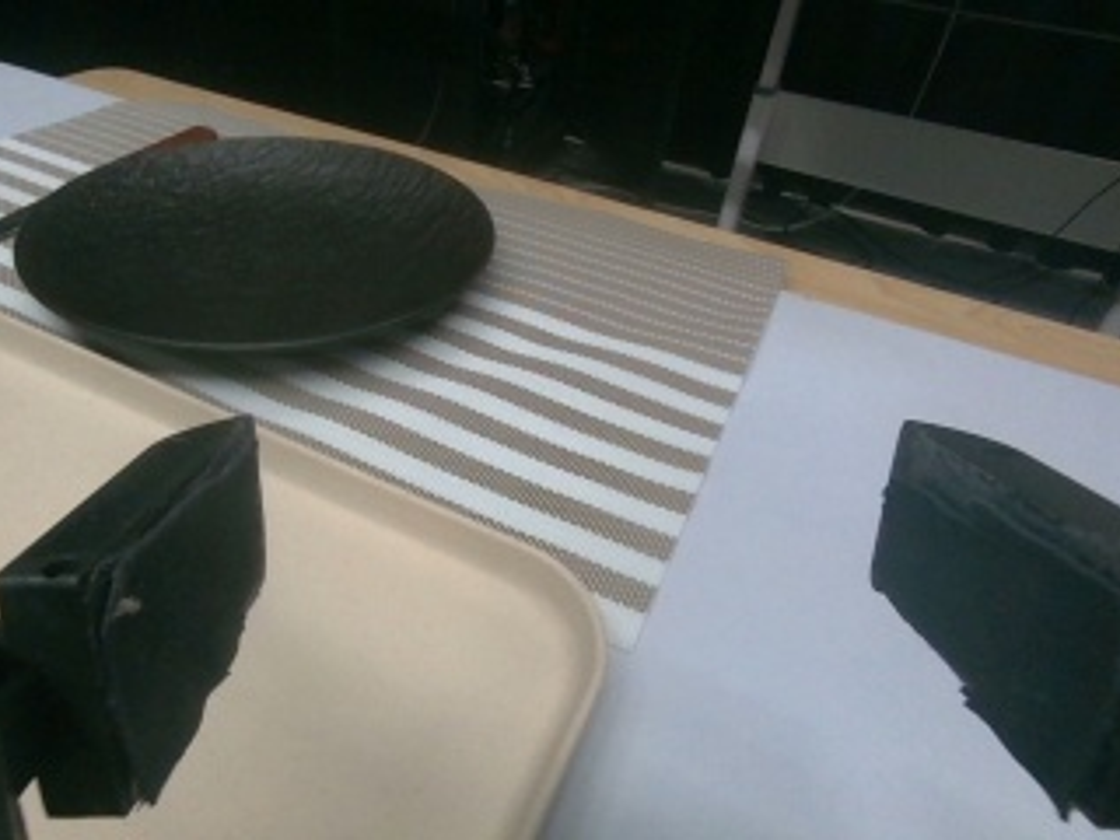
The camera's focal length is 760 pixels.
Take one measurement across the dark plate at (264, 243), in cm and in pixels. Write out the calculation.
Actual span ≈ 20.3 cm
Edges: (15, 243), (491, 243)
Apparent span = 491 − 15 = 476 px
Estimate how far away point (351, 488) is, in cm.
24.1
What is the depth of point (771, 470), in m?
0.28
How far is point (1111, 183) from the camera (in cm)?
133.1
